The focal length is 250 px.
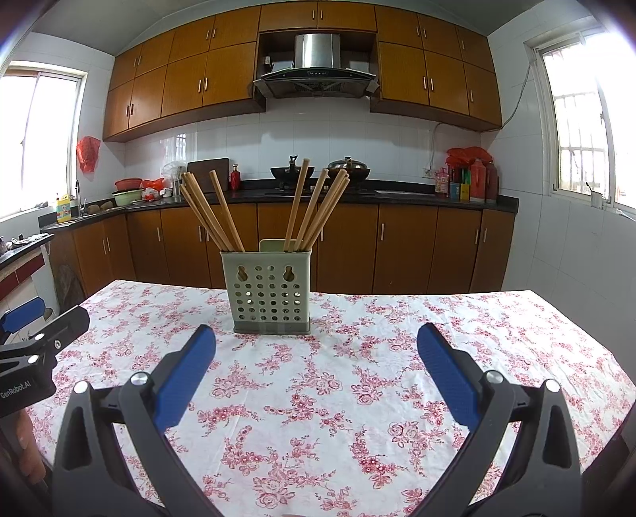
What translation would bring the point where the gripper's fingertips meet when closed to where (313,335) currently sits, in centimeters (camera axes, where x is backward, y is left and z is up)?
(-25.7, 0.6, -8.7)

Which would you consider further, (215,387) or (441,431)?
(215,387)

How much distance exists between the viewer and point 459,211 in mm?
1443

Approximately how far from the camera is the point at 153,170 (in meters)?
1.920

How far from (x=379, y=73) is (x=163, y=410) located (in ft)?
6.418

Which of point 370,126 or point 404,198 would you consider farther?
point 370,126

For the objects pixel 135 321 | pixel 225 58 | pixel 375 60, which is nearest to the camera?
pixel 135 321

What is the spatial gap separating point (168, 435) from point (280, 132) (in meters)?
2.079

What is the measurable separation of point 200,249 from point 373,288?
121.7cm

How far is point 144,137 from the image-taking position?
1812mm

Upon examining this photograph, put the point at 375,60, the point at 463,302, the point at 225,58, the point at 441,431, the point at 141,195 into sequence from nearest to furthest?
the point at 441,431 → the point at 463,302 → the point at 225,58 → the point at 375,60 → the point at 141,195

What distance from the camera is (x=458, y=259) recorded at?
154.7 cm

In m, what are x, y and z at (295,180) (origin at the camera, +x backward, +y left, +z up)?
(-1.620, 0.151, 0.545)

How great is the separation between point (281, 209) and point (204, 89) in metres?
1.168

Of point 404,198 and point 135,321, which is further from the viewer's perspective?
point 404,198

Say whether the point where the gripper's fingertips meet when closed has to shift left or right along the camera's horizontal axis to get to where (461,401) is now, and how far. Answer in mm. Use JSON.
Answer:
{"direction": "right", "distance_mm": 51}

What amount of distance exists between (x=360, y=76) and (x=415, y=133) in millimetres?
767

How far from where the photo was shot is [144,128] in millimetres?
1558

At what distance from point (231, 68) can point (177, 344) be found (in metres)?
1.881

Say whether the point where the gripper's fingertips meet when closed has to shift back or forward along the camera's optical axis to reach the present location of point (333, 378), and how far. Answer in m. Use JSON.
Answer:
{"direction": "forward", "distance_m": 0.164}

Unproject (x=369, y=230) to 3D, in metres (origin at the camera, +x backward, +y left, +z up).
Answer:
(-1.503, -0.331, 0.179)

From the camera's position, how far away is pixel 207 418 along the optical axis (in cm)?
21.4

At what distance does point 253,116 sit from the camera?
1.787 m

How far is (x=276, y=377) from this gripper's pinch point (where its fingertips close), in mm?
208

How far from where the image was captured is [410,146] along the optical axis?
6.028ft

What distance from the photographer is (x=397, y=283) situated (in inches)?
63.84

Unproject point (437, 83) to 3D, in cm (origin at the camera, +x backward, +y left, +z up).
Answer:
(-132.6, -91.7, 133.3)
